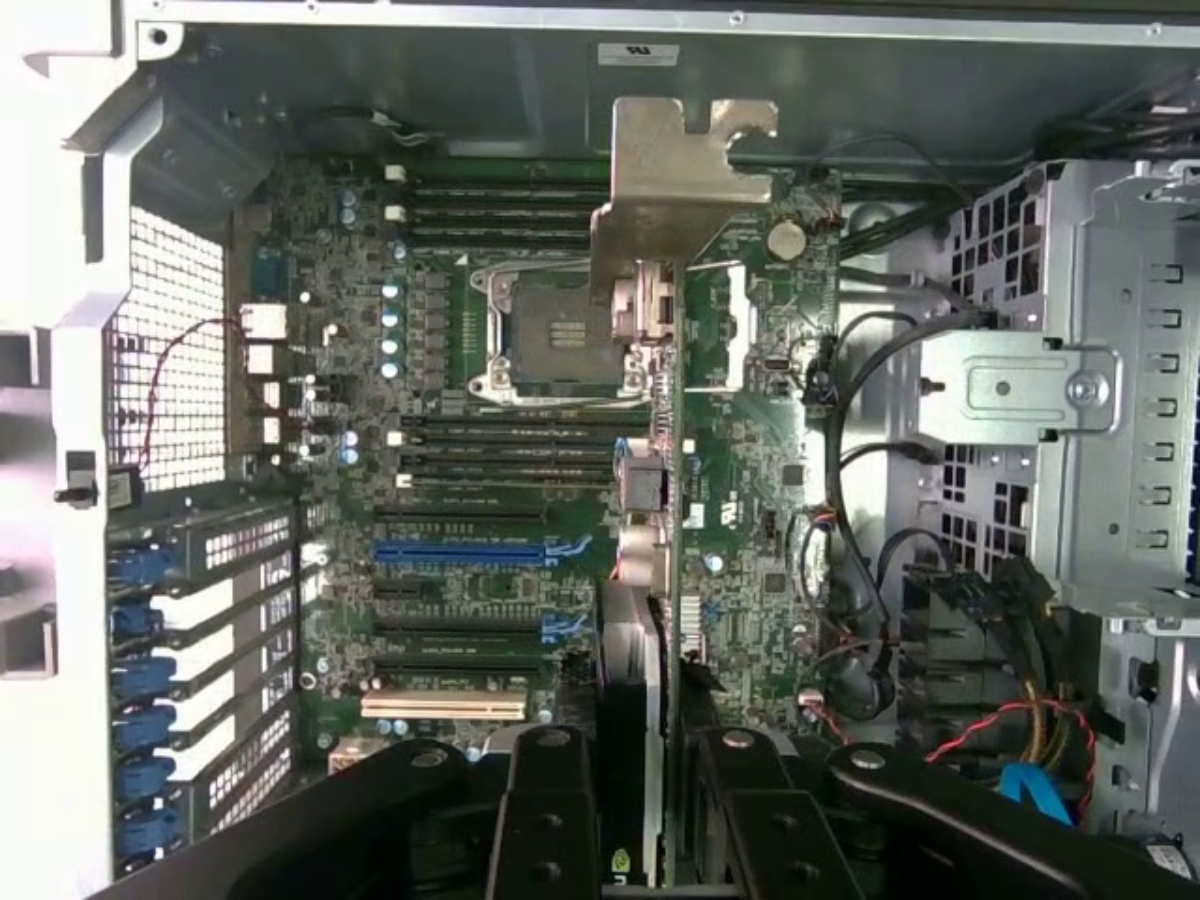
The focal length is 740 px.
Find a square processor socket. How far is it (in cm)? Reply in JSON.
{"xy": [559, 332], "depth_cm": 38.7}
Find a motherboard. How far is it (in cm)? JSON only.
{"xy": [469, 402], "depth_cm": 39.0}
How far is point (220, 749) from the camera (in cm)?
31.6
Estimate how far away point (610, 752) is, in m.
0.13
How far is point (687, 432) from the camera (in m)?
0.39
